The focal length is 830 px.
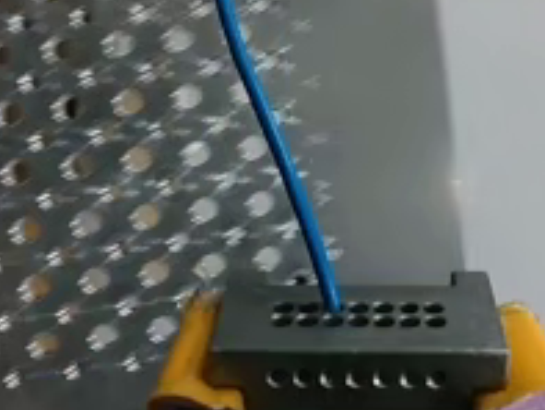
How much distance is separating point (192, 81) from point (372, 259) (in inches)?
3.48

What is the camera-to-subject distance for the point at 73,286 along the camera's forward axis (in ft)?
0.965

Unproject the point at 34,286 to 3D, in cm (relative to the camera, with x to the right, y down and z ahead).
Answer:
(-8.1, 2.8, 29.4)

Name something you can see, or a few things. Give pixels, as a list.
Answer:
- connector (361, 328)

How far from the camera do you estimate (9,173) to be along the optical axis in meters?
0.293

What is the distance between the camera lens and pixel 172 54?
0.291 metres

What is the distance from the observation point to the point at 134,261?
0.965 feet

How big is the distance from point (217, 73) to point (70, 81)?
0.161 feet

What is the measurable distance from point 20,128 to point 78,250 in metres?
0.045

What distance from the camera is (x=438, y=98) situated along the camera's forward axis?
0.293 meters

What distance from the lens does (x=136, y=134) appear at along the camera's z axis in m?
0.292

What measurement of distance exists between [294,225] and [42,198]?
0.086 meters

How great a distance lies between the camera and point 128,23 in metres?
0.290

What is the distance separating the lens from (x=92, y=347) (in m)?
0.296

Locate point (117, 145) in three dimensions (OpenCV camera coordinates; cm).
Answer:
(-5.3, -2.0, 29.2)
